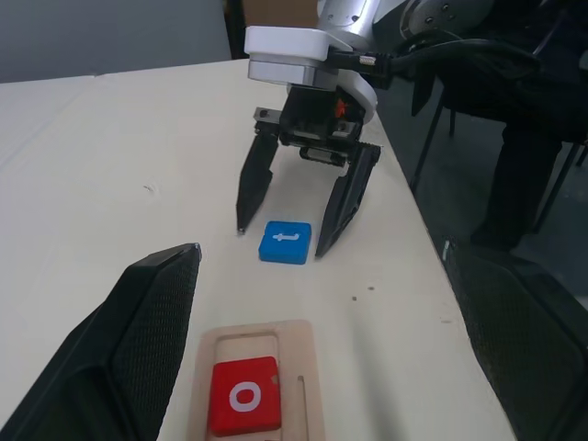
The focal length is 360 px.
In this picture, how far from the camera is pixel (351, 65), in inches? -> I'd say 7 in.
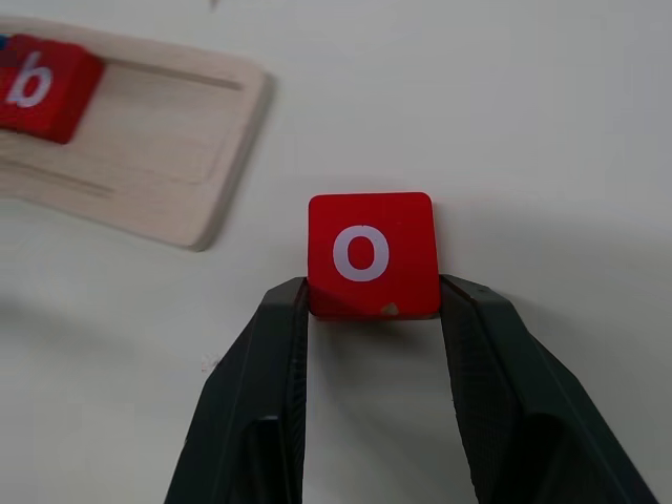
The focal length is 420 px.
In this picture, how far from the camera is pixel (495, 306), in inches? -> I'd say 3 in.
